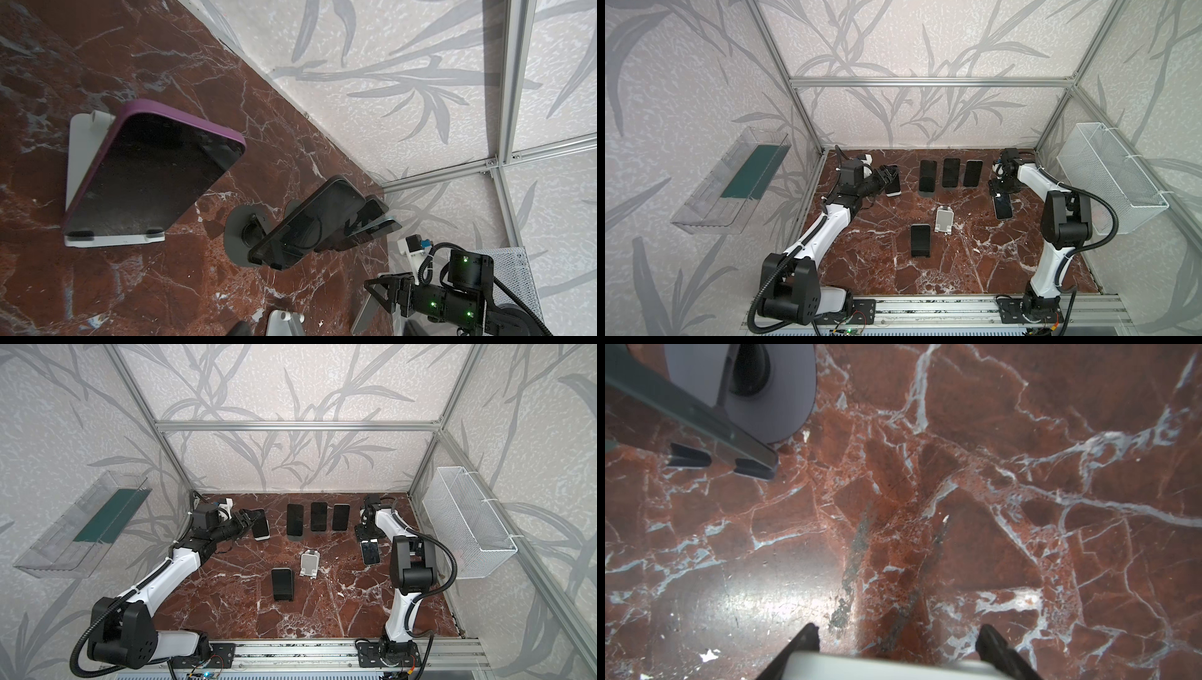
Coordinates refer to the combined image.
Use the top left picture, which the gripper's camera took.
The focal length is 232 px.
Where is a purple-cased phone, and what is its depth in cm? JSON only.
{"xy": [152, 175], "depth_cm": 15.4}
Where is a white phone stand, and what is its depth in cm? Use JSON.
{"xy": [75, 146], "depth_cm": 19.5}
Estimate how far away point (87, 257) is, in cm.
19.6
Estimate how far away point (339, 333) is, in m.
0.486
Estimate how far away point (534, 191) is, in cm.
67.9
